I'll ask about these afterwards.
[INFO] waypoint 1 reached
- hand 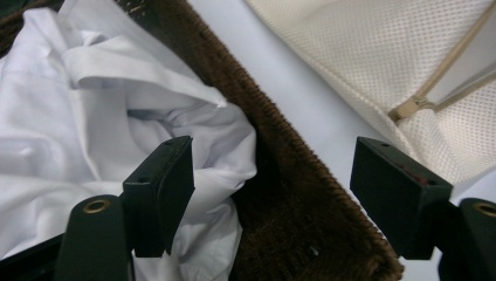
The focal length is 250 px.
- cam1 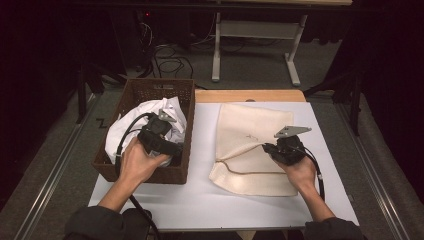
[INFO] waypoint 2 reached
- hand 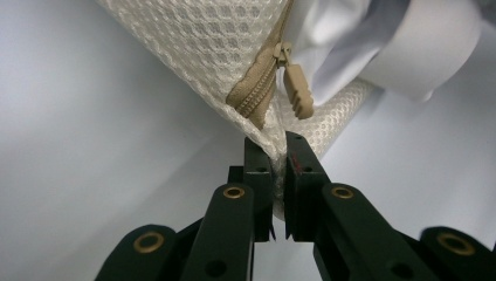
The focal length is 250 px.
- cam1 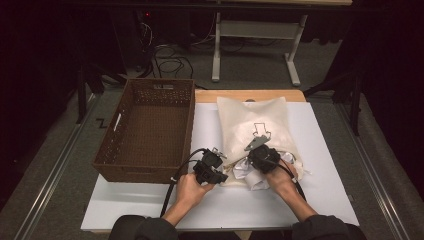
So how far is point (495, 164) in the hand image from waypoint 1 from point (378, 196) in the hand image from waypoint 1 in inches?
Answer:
Estimated: 10.1 in.
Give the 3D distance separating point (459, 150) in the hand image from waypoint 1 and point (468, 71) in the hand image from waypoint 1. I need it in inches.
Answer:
Around 3.5 in, point to point.
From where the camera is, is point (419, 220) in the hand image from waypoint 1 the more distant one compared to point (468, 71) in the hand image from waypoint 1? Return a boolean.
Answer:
False
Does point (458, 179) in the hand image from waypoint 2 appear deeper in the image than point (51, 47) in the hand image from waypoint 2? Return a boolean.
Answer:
True
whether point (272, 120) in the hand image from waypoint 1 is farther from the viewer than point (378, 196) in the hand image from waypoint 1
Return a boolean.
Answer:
True
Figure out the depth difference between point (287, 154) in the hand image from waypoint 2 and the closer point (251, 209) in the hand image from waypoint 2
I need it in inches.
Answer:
About 1.1 in.
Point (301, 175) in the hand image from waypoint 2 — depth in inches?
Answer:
Point (301, 175) in the hand image from waypoint 2 sits about 3.0 in away.
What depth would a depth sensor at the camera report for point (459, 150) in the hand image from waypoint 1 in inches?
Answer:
About 9.9 in from the camera.
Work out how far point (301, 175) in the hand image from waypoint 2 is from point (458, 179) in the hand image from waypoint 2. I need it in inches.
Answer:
It comes to 6.4 in.
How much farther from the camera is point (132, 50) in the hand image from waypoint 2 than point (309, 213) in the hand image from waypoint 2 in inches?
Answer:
About 2.5 in further away.
